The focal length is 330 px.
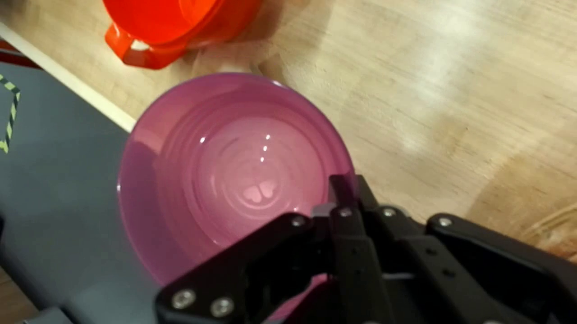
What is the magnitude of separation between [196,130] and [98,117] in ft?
6.890

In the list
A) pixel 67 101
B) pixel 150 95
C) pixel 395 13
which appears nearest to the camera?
pixel 395 13

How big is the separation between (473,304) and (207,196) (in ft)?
0.505

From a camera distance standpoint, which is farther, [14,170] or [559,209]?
[14,170]

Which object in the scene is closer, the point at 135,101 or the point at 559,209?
the point at 559,209

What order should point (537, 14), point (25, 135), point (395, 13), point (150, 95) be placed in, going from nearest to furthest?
point (537, 14) < point (395, 13) < point (150, 95) < point (25, 135)

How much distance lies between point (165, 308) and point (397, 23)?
264 millimetres

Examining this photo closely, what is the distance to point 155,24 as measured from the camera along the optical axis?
307 millimetres

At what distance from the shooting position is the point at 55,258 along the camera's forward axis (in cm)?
228.4

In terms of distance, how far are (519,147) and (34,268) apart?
121.24 inches

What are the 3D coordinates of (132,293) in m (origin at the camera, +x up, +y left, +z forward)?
(-0.793, 0.942, 1.998)

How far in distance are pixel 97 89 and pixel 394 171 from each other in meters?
0.381

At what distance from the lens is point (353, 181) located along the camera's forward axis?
154mm

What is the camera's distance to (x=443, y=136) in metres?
0.259

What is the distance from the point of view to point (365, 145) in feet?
0.934

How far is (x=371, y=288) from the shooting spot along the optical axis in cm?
7.9

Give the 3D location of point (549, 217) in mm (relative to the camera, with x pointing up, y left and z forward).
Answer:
(-39, -186, 236)

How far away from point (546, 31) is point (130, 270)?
2.201 metres

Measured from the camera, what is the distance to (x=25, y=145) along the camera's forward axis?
90.60 inches

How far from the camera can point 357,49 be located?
0.918 ft

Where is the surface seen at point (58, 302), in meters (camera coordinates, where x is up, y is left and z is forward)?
(-0.989, 1.616, 2.325)

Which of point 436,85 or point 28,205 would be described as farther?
point 28,205

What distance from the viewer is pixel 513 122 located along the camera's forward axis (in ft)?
0.784
